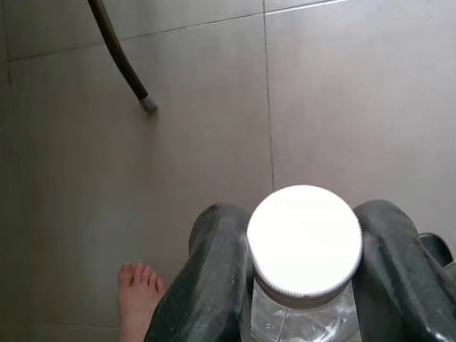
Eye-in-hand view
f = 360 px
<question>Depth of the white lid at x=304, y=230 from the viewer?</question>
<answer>About 85 millimetres from the camera.</answer>
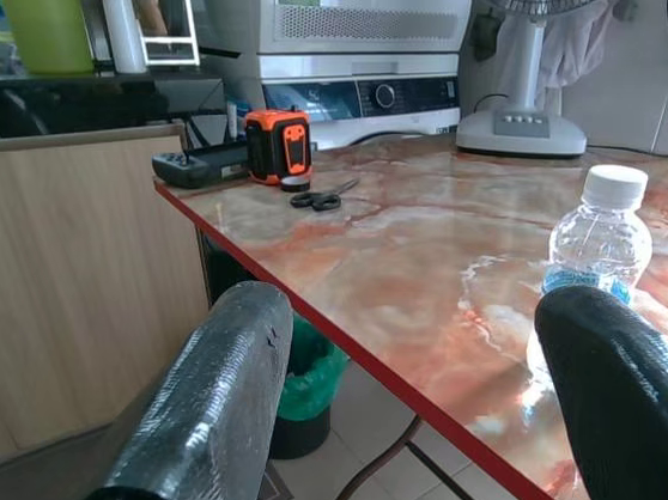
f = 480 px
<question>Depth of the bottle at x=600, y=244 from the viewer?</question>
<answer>About 260 millimetres from the camera.</answer>
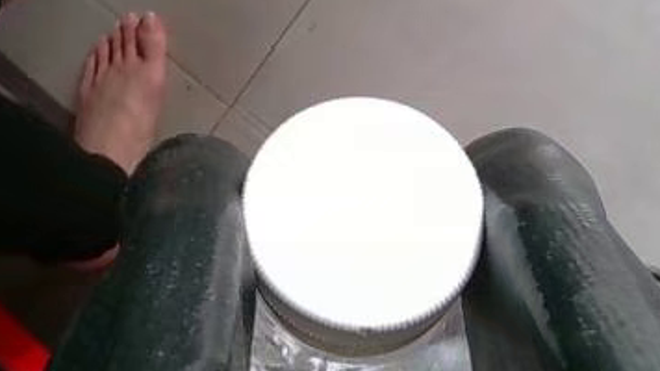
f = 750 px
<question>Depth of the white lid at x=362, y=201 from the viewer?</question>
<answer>About 82 millimetres from the camera.</answer>
